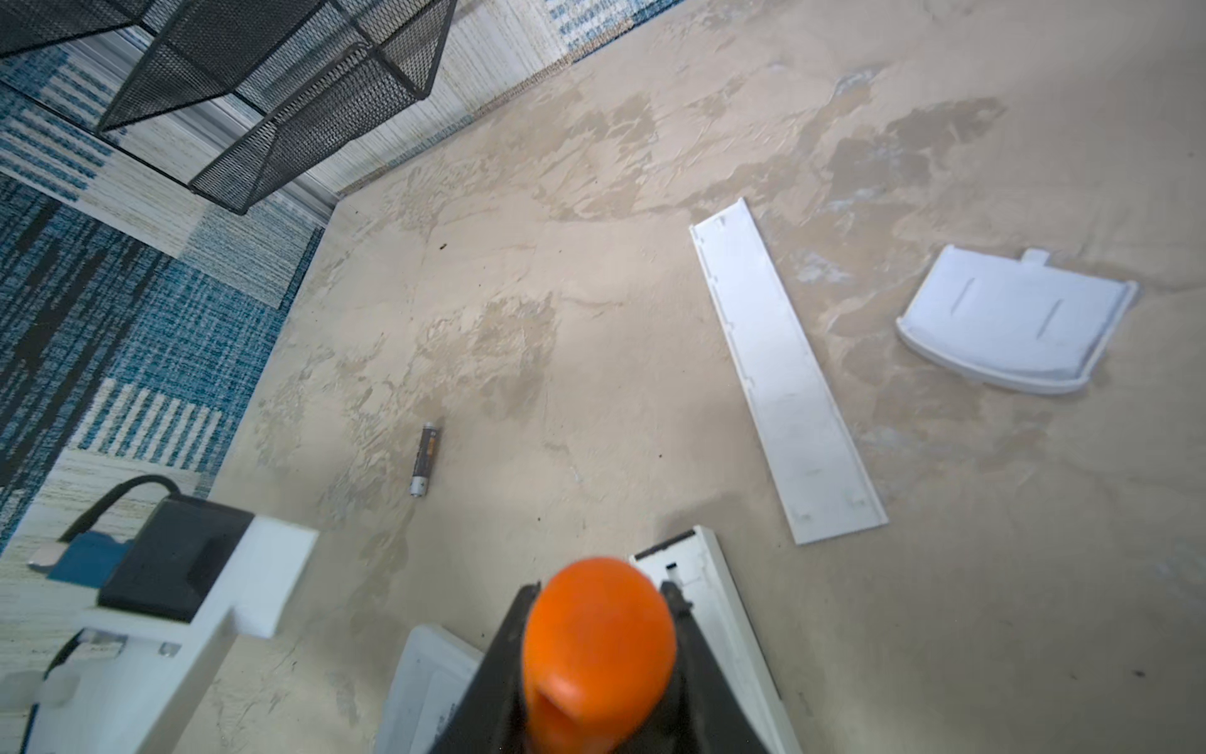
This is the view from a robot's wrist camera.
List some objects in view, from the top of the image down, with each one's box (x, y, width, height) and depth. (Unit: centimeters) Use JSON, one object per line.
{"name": "white plastic strip", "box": [691, 199, 197, 345], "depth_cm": 15.0}
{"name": "white plastic cover", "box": [897, 246, 241, 149], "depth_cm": 13.7}
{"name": "battery", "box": [410, 422, 28, 75], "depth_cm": 26.4}
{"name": "white plastic cover", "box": [374, 624, 109, 130], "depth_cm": 19.8}

